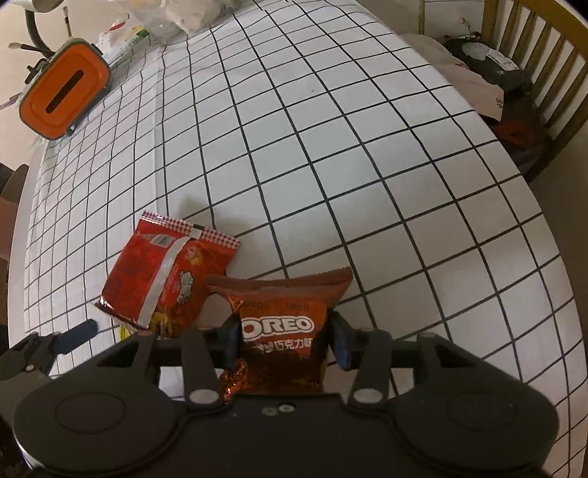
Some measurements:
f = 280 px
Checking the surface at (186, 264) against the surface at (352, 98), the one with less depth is the surface at (186, 264).
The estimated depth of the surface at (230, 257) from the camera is 21.6 cm.
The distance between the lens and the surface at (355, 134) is 22.8 cm.
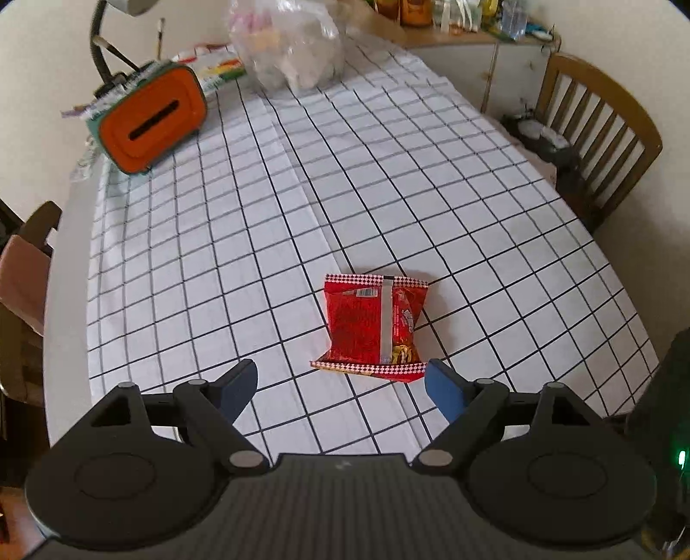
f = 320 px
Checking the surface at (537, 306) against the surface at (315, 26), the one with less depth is the surface at (537, 306).
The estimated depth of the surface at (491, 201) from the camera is 37.1 cm.
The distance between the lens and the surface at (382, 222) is 36.9 cm.
